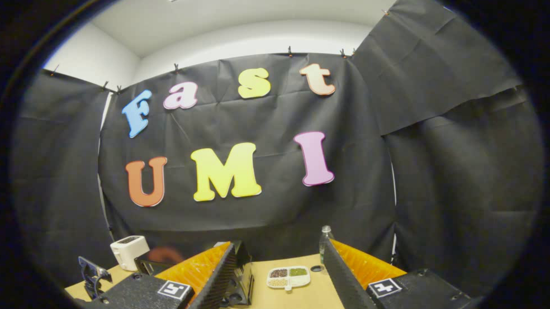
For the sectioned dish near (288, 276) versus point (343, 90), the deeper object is point (343, 90).
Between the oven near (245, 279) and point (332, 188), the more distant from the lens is point (332, 188).
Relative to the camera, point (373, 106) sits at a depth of 93 centimetres.
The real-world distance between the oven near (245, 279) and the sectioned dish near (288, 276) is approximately 19 centimetres.
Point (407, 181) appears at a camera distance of 69 centimetres.
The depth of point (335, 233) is 77 centimetres.
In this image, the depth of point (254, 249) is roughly 74 centimetres.
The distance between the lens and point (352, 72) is 101 centimetres.
